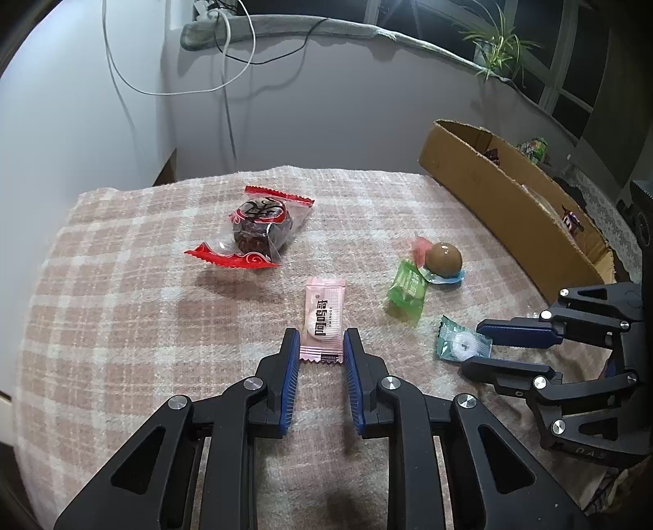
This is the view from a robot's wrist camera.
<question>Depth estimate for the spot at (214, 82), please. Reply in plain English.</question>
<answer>Close to 39.7 centimetres.</answer>
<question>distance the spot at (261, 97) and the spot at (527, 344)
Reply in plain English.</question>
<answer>I get 61.5 centimetres.</answer>
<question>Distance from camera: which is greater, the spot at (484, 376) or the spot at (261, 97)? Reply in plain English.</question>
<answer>My answer is the spot at (261, 97).</answer>
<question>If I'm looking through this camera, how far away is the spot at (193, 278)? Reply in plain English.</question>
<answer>13.7 centimetres.</answer>
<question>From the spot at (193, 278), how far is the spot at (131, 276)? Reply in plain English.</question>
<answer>Just about 4.8 centimetres.</answer>
